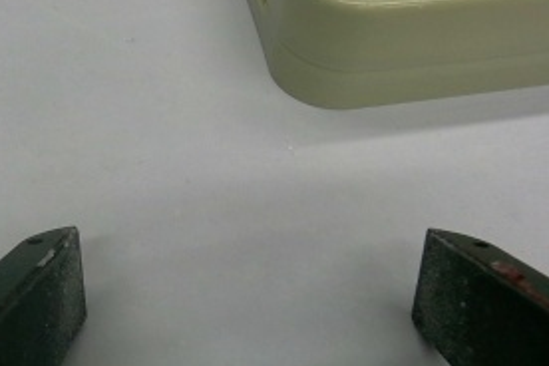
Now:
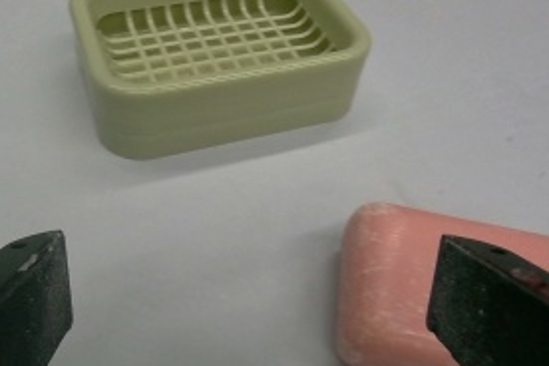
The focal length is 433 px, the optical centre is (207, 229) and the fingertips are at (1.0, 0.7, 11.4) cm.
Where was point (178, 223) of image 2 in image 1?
[386, 202]
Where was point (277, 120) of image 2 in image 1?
[530, 68]
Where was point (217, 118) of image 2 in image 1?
[455, 57]
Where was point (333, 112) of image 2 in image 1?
out of view
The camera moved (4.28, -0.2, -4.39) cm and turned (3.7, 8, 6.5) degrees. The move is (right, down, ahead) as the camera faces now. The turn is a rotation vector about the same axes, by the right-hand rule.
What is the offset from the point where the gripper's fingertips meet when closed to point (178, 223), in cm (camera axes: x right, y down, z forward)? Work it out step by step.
Match in image 1: (386, 202)
Lens distortion: small
Without the rotation = (386, 202) rotated by (-3.7, -8, -6.5) degrees = (316, 215)
Parallax in x = 316 - 178 = 138 px
Pixels from centre = 316 - 207 = 109 px
Depth = (focal length * move right - pixels from centre * move ahead) / parallax = (433 * 4.28 - 109 * (-4.39)) / 138 = (1853.24 - (-478.51)) / 138 = 2331.75 / 138 = 16.9 cm
Right of the camera = (x - centre x) * depth / focal length = (178 - 207) * 16.9 / 433 = -1.1 cm
Down from the camera = (y - centre y) * depth / focal length = (223 - 229) * 16.9 / 433 = -0.2 cm
From the fingertips = (right, down, depth) - fingertips = (-1.1, -0.2, 16.9) - (1.0, 0.7, 11.4) = (-2.1, -0.9, 5.5) cm
Is that point where the fingertips would close? no
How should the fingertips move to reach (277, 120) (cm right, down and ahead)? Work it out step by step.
Match in image 1: (530, 68)
Lens distortion: small
Without the rotation = (530, 68) rotated by (-3.7, -8, -6.5) degrees = (423, 83)
Parallax in x = 423 - 277 = 146 px
Pixels from centre = 423 - 207 = 216 px
Depth = (focal length * move right - pixels from centre * move ahead) / parallax = (433 * 4.28 - 216 * (-4.39)) / 146 = (1853.24 - (-948.24)) / 146 = 2801.48 / 146 = 19.2 cm
Right of the camera = (x - centre x) * depth / focal length = (277 - 207) * 19.2 / 433 = 3.1 cm
Down from the camera = (y - centre y) * depth / focal length = (120 - 229) * 19.2 / 433 = -4.8 cm
From the fingertips = (right, down, depth) - fingertips = (3.1, -4.8, 19.2) - (1.0, 0.7, 11.4) = (2.1, -5.5, 7.8) cm
Is that point where the fingertips would close? no
